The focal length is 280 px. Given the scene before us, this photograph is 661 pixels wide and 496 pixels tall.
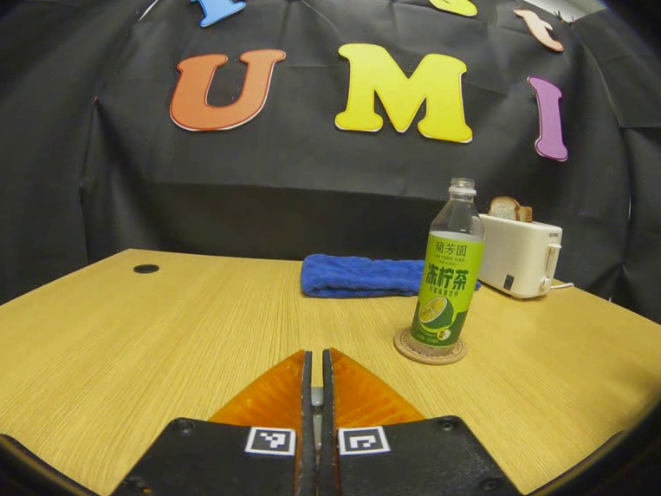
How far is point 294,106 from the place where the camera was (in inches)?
21.71

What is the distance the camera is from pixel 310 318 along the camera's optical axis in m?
0.34

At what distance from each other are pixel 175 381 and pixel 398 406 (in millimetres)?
191

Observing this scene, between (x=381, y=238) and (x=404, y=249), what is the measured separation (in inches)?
2.38

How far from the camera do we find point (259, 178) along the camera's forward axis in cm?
56.6

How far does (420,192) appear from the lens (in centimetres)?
57.3

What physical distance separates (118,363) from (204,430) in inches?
7.90

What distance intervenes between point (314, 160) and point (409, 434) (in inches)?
22.58

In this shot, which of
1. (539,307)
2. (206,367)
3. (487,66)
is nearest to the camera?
(206,367)

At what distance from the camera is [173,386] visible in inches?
6.88

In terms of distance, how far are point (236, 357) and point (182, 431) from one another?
19.0 cm

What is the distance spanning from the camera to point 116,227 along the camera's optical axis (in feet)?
1.89

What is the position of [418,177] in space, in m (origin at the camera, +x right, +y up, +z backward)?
(0.196, 0.175, -0.570)

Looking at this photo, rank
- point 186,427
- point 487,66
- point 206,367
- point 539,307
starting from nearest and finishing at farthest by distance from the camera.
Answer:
point 186,427
point 206,367
point 539,307
point 487,66

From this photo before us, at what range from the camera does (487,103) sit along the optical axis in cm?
53.7

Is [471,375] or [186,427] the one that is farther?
[471,375]

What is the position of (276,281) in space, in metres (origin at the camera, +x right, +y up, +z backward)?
(-0.093, -0.066, -0.469)

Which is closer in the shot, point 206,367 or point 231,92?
point 206,367

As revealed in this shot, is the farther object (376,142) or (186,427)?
(376,142)

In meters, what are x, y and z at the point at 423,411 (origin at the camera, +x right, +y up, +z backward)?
(0.076, -0.148, -0.177)

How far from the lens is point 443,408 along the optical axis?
178mm

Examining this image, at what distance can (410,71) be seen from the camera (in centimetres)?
53.4

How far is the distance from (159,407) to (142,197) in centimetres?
61.0
